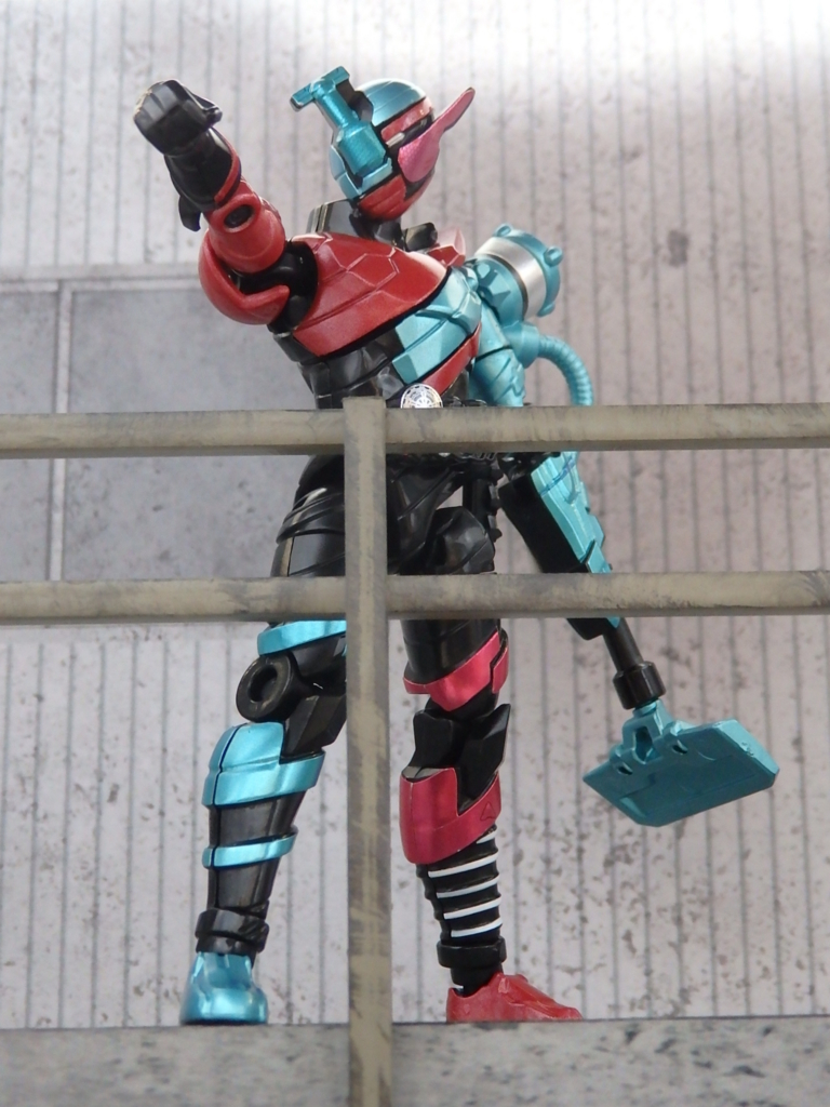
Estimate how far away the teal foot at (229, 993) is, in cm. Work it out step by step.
Endpoints: (183, 1000), (266, 1000)
Real span ≈ 1.1 cm
Span in pixels = 266 - 183 = 83 px
Focal length ≈ 2110 px
Distance from the camera = focal length × real span / span in pixels = 2110 × 1.1 / 83 = 28.0 cm
